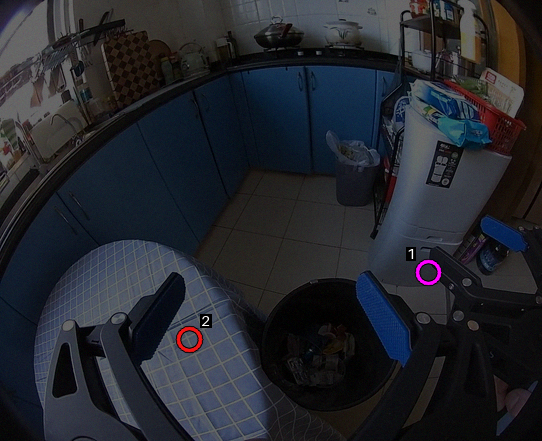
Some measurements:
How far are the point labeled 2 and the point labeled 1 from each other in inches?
Around 35.8 in
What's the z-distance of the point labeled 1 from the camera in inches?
Around 26.9 in
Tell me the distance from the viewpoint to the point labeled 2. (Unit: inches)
Around 8.8 in
